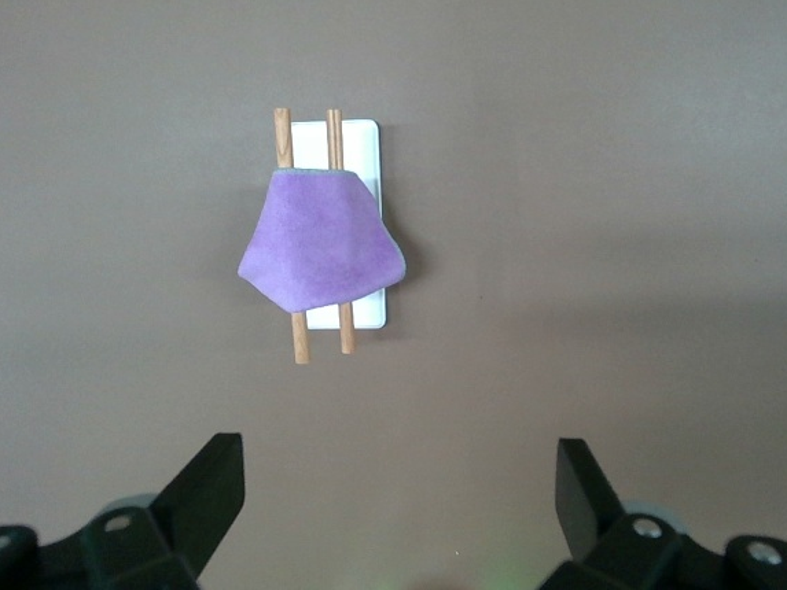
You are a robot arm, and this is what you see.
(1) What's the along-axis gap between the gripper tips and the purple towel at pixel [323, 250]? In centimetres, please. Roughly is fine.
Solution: Approximately 34 centimetres.
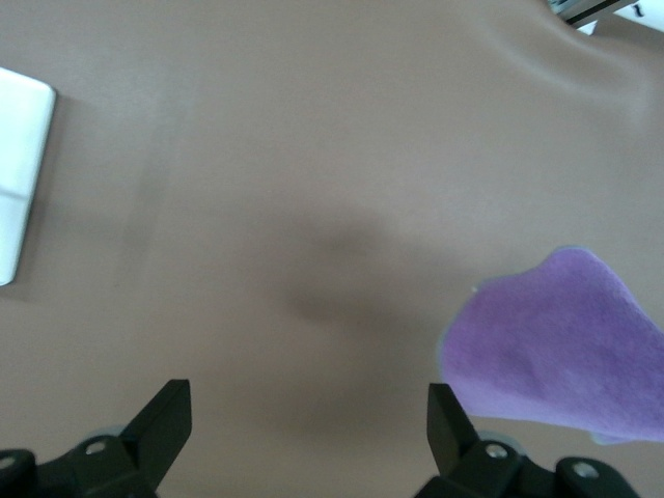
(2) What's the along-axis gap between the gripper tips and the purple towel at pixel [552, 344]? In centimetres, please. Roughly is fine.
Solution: Approximately 10 centimetres.
